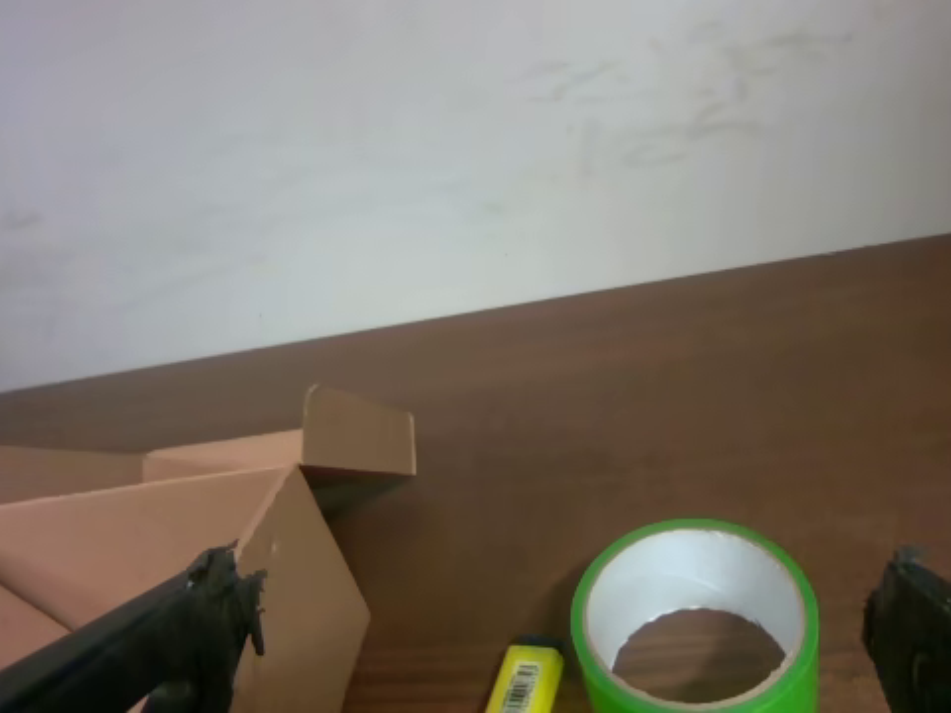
Q: From fingertips to the box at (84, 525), what's the distance?
A: 30.1cm
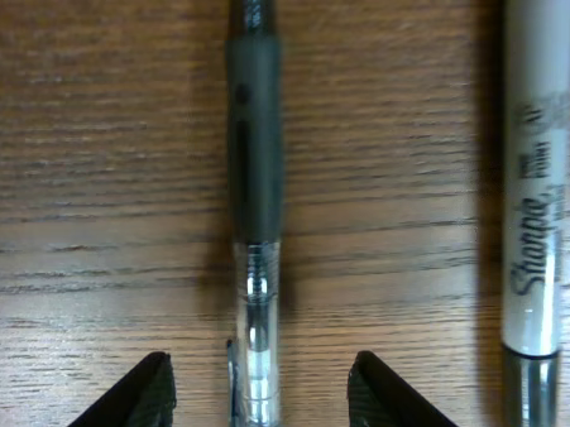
Q: From fingertips to the white marker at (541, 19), what's the distance?
A: 9.0cm
